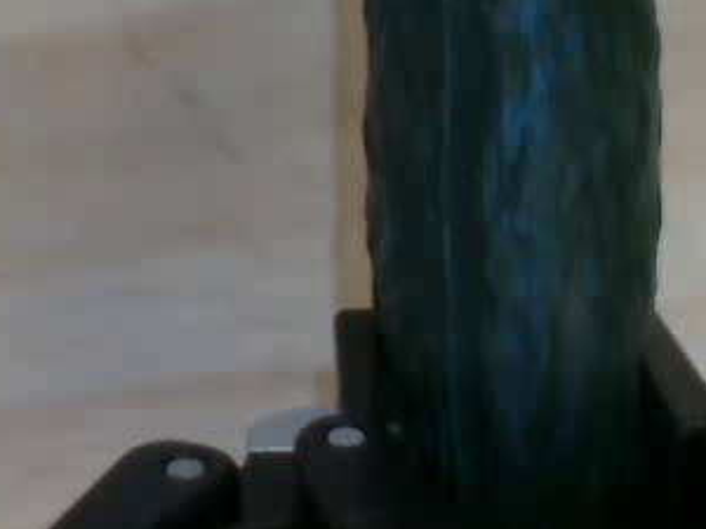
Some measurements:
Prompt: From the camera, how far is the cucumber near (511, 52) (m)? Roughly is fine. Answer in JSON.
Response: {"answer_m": 0.15}

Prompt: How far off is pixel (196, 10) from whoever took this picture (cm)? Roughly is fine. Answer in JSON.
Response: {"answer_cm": 29}

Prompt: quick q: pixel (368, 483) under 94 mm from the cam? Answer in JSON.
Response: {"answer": false}

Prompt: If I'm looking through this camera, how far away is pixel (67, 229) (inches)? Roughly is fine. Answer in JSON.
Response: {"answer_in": 11}

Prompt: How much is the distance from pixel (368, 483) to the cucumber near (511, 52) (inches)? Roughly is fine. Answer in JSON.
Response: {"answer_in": 2}

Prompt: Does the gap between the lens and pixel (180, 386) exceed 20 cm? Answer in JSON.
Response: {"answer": true}

